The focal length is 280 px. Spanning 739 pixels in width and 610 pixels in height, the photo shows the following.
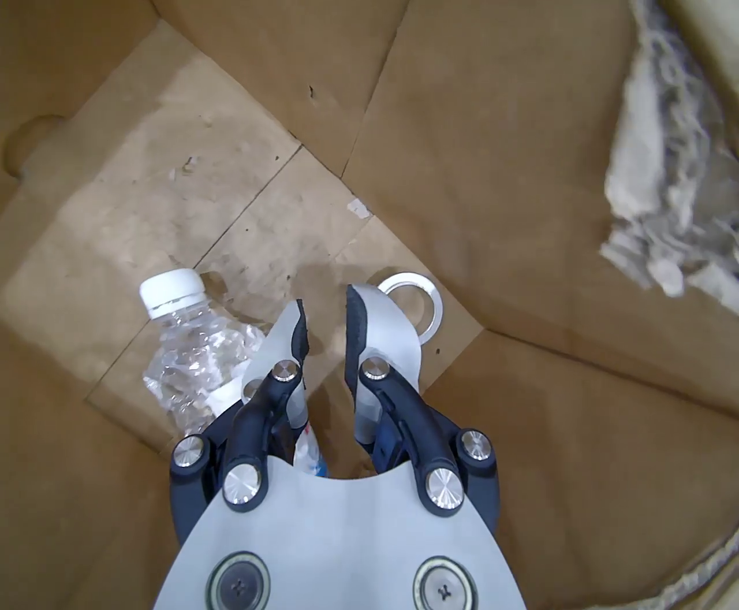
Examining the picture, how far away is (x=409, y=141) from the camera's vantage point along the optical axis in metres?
0.093

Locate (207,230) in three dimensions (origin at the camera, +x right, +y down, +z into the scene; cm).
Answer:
(-9.2, -4.2, 17.5)

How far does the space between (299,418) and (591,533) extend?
0.354ft

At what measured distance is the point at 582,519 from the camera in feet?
0.292

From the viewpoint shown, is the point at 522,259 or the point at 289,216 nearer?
the point at 522,259

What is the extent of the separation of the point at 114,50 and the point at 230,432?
0.210 metres

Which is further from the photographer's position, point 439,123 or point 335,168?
point 335,168

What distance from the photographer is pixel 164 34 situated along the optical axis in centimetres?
15.6

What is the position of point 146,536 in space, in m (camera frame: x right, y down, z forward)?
(-0.113, 0.132, 0.145)

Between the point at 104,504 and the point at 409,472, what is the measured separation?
0.594 feet

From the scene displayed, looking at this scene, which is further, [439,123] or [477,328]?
[477,328]

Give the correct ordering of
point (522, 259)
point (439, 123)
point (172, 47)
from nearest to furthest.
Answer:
1. point (439, 123)
2. point (522, 259)
3. point (172, 47)

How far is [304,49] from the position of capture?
0.298 ft

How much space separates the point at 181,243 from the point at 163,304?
0.164ft

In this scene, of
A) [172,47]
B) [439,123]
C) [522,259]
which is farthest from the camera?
[172,47]

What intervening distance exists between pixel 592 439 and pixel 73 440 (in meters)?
0.268

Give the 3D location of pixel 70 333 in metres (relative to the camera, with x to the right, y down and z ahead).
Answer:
(-0.179, 0.022, 0.170)

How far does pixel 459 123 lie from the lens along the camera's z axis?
0.231 feet

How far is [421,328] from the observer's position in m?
0.196

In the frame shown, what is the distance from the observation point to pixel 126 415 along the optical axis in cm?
18.0

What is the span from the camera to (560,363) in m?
0.141

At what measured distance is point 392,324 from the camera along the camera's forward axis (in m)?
0.089

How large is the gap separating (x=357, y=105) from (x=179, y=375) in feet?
0.483
